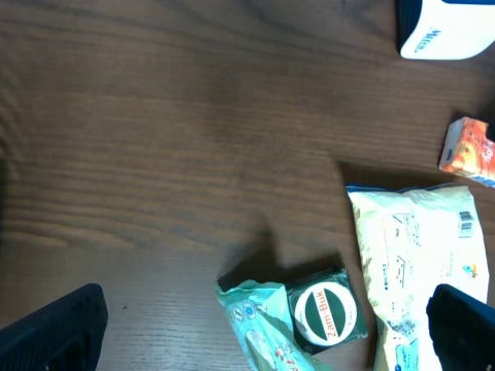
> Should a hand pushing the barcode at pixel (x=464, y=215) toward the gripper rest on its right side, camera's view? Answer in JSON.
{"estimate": "yes"}
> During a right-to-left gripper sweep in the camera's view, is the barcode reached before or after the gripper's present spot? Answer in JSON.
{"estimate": "before"}
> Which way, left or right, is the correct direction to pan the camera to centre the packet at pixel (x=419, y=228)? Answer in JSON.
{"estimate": "right"}
